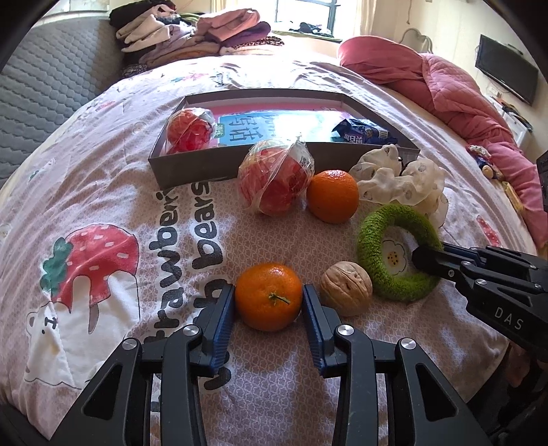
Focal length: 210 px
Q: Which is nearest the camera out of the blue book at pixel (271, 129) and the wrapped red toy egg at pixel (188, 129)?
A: The wrapped red toy egg is nearer.
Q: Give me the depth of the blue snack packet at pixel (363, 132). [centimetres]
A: 21.4 centimetres, roughly.
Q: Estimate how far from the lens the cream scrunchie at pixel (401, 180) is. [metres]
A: It's roughly 0.136 metres from the lens.
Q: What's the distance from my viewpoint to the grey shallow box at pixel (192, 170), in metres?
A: Roughly 0.172 metres.
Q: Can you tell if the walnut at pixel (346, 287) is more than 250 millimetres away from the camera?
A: No
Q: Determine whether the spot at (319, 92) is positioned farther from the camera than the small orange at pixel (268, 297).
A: Yes
